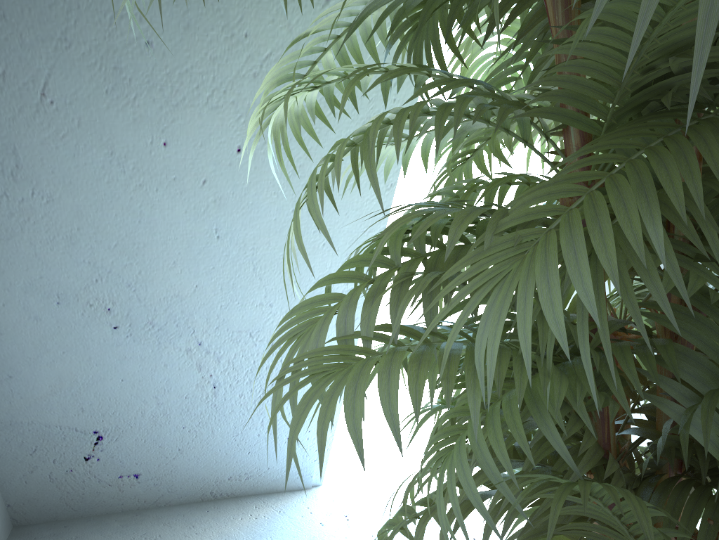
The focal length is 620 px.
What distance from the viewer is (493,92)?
2.14ft

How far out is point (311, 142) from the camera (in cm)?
146

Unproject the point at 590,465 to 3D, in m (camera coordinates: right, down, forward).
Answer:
(0.22, 0.19, 0.60)

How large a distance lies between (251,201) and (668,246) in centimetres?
119

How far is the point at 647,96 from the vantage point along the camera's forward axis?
0.53 meters

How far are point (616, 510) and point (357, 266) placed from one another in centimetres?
30

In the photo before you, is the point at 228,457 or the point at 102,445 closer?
the point at 102,445

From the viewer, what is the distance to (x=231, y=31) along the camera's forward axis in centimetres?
125

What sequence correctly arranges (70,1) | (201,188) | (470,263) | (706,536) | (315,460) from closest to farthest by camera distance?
(470,263), (706,536), (70,1), (201,188), (315,460)

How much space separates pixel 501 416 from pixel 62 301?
1299 mm

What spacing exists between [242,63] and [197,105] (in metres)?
0.13

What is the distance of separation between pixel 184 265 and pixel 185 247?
0.06m

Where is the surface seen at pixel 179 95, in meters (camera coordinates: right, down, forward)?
(-0.38, -0.37, 1.31)

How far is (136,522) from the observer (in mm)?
2224

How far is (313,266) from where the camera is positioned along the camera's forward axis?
1.72 meters

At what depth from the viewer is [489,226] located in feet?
1.54

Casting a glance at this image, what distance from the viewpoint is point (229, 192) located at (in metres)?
1.50

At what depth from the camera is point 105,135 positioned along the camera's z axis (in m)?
1.33

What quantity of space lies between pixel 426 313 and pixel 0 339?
4.87 feet

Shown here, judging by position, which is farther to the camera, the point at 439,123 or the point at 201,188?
the point at 201,188

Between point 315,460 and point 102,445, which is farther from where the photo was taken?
point 315,460

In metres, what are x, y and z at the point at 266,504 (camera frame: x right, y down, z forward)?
(-0.35, 0.89, 2.36)

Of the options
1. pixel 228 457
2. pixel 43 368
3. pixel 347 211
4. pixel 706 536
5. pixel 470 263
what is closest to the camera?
pixel 470 263
